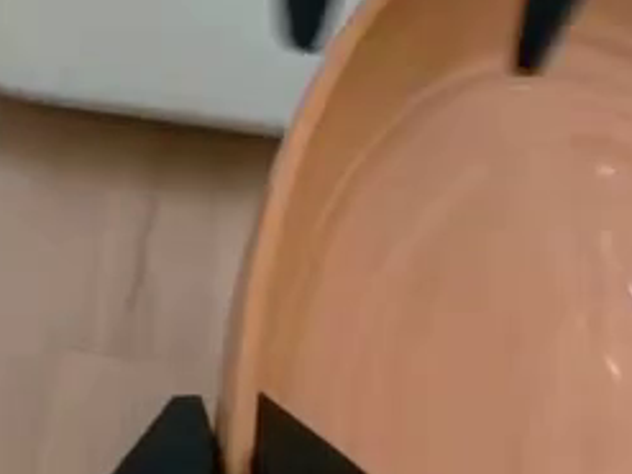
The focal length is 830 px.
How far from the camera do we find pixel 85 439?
23.7cm

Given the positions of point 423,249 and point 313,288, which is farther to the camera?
point 423,249

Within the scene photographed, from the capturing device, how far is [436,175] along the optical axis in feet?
0.53

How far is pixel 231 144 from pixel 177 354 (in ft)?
0.29

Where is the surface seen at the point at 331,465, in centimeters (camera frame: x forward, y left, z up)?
(8.4, -0.1, -2.3)

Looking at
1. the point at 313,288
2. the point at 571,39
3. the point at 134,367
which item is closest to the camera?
the point at 313,288

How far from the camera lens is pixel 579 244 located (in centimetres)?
17.9

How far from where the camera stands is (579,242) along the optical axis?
0.18 metres

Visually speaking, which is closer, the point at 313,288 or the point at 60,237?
the point at 313,288

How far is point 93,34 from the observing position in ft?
1.07

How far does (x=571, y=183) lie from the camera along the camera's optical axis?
7.16 inches

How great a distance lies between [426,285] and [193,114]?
15.8 cm

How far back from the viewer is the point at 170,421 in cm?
9.3

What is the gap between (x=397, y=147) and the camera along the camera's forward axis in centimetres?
15.7

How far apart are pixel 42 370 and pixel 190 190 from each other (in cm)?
8.6

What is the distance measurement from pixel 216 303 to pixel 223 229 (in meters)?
0.03

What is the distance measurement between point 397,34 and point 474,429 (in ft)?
0.23

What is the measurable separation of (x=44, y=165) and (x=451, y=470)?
7.75 inches

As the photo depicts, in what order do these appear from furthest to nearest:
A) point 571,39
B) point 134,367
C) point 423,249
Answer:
1. point 134,367
2. point 571,39
3. point 423,249

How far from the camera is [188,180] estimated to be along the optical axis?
29.8 centimetres

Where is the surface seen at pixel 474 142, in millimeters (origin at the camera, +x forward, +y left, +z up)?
(170, -29, 18)

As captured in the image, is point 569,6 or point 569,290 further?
point 569,290

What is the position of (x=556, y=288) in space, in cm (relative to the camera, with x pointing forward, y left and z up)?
(17.3, -4.5, -1.0)
